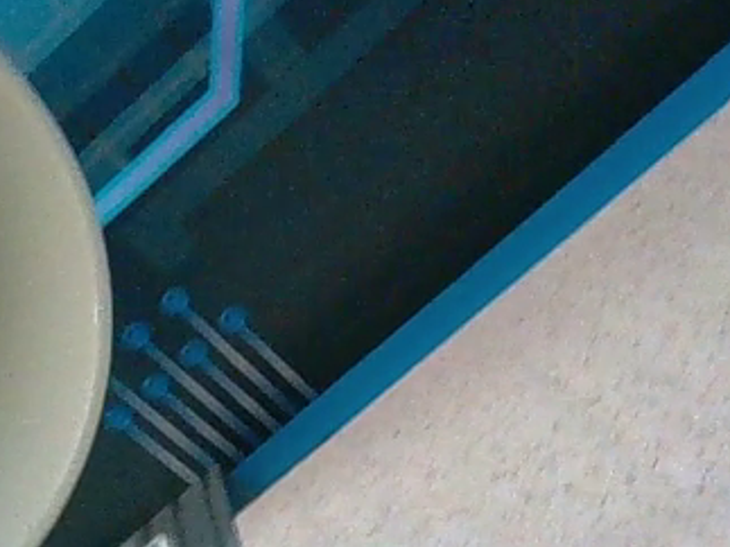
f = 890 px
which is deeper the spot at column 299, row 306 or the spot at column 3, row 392 It would be the spot at column 299, row 306.
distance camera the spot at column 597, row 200 I'd say 61.3 cm.
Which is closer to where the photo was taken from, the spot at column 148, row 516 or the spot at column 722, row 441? The spot at column 722, row 441 is closer to the camera.
